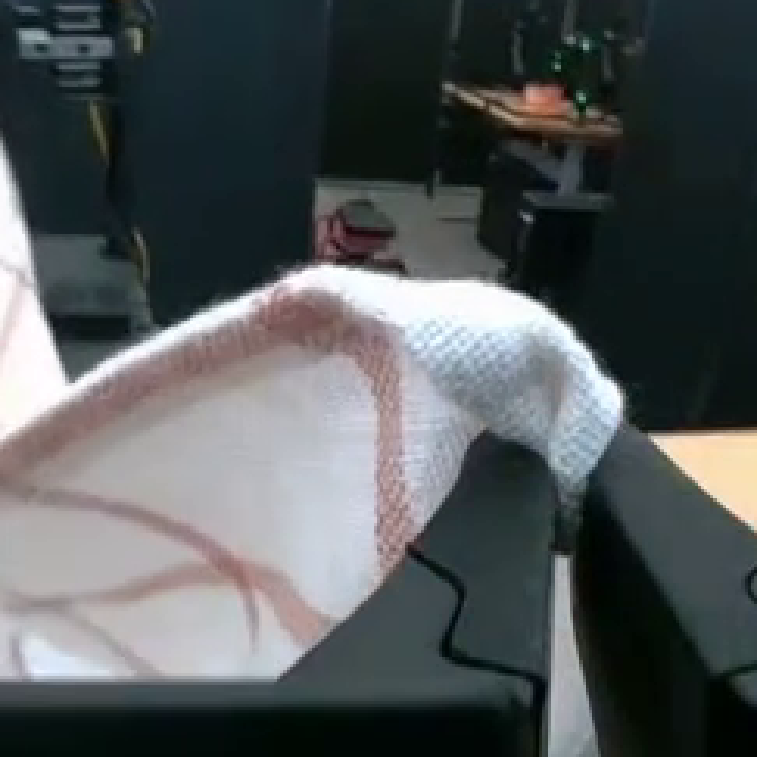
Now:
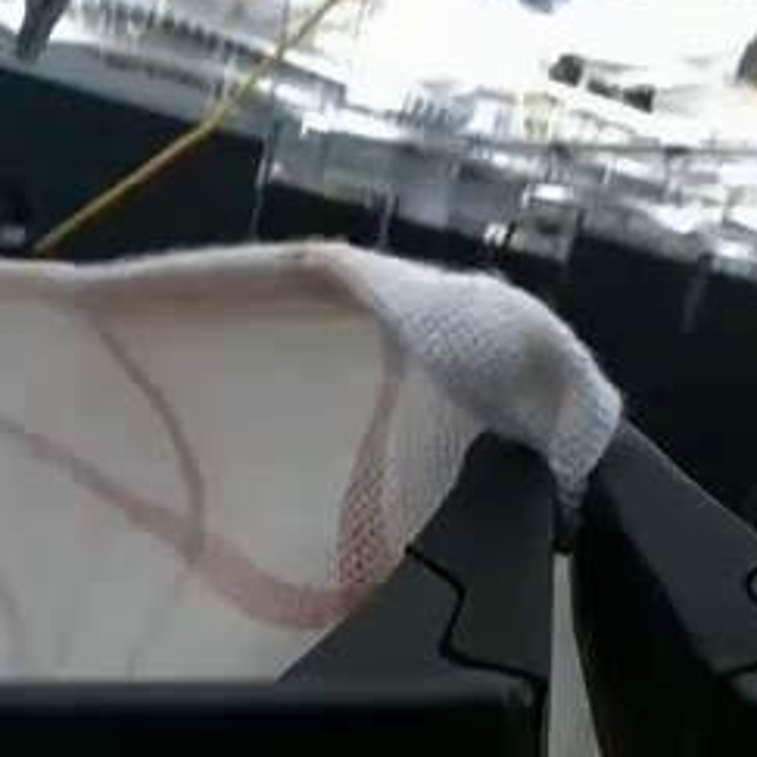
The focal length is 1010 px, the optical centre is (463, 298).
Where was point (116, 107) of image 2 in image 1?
out of view
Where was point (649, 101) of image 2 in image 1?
out of view
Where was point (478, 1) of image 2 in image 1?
out of view
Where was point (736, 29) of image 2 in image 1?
out of view
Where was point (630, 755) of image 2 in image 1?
on the gripper
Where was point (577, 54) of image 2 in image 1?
out of view
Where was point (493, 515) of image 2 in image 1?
on the gripper
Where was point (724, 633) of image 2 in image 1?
on the gripper
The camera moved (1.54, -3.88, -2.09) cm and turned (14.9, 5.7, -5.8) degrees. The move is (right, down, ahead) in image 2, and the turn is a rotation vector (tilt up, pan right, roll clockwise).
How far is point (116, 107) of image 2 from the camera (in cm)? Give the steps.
Match in image 1: out of view, so can't triangulate
Depth: about 276.7 cm
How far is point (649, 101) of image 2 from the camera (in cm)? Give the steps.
Match in image 1: out of view, so can't triangulate
Depth: about 473.8 cm
